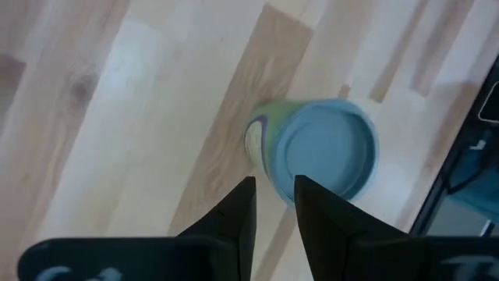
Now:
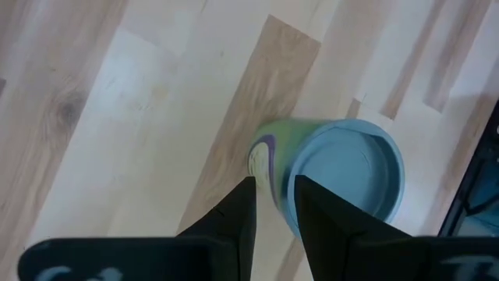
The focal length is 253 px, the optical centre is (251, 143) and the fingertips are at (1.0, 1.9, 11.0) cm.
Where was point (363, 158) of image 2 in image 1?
[343, 135]
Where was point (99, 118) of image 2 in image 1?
[108, 99]
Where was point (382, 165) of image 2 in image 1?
[361, 143]
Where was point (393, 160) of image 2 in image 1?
[370, 137]
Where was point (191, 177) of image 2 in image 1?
[192, 153]
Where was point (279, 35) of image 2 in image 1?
[274, 22]
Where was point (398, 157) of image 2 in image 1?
[374, 134]
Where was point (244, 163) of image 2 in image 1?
[241, 139]
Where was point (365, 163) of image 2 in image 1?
[345, 140]
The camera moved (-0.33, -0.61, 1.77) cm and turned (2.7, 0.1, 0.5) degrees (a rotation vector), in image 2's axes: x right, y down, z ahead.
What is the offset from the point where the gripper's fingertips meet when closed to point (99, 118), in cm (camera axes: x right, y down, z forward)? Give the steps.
In image 1: (108, 99)
Lens distortion: small
Without the rotation = (108, 99) rotated by (-2.7, -0.1, -0.5) degrees = (108, 112)
Shift in x = 108 - 99 = 9 px, too small to triangulate
Depth: about 16.6 cm
Right of the camera = (x - centre x) * depth / focal length = (99 - 251) * 16.6 / 253 = -10.0 cm
Down from the camera = (y - centre y) * depth / focal length = (118 - 143) * 16.6 / 253 = -1.6 cm
From the fingertips = (right, down, depth) - fingertips = (-10.0, -1.6, 16.6) - (1.0, 1.9, 11.0) = (-11.0, -3.5, 5.6) cm
Between the fingers? no
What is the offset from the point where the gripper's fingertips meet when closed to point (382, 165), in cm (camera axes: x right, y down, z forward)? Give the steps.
In image 1: (361, 143)
Lens distortion: small
Without the rotation = (361, 143) rotated by (-2.7, -0.1, -0.5) degrees = (361, 154)
Shift in x = 361 - 382 = -21 px
Pixels from centre = 361 - 251 = 110 px
Depth = (focal length * move right - pixels from centre * move ahead) / shift = (253 * (-0.33) - 110 * 1.77) / (-21) = (-83.49 - 194.7) / (-21) = -278.19 / (-21) = 13.2 cm
Right of the camera = (x - centre x) * depth / focal length = (382 - 251) * 13.2 / 253 = 6.8 cm
Down from the camera = (y - centre y) * depth / focal length = (165 - 143) * 13.2 / 253 = 1.1 cm
From the fingertips = (right, down, depth) - fingertips = (6.8, 1.1, 13.2) - (1.0, 1.9, 11.0) = (5.8, -0.8, 2.2) cm
Between the fingers? no
